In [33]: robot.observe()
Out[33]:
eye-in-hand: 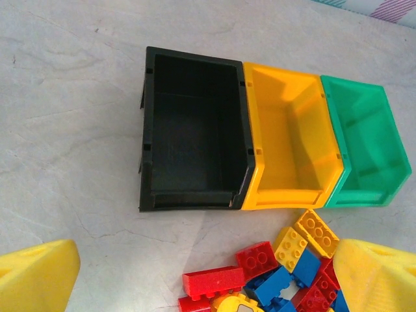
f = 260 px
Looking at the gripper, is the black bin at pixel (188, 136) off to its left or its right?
left
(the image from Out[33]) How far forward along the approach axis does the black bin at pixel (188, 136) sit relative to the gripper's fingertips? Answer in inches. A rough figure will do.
10
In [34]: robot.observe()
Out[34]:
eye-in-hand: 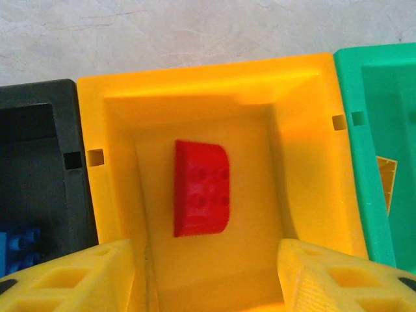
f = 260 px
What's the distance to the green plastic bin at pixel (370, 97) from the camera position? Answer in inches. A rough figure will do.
8
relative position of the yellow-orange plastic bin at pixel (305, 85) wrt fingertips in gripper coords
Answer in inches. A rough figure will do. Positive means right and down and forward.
(2, -2, 3)
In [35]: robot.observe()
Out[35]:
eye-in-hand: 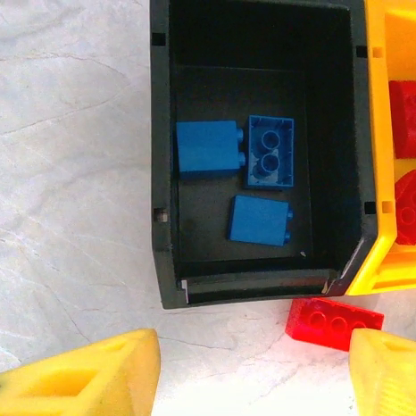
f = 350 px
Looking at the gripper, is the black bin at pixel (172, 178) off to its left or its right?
left
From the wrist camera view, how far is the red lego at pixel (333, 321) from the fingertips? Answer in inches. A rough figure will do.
7
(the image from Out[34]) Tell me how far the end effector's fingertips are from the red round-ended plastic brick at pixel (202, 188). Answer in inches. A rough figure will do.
2
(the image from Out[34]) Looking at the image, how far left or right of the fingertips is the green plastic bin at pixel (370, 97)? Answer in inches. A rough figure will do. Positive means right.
5
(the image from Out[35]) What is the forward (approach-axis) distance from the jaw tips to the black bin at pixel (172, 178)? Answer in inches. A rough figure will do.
4
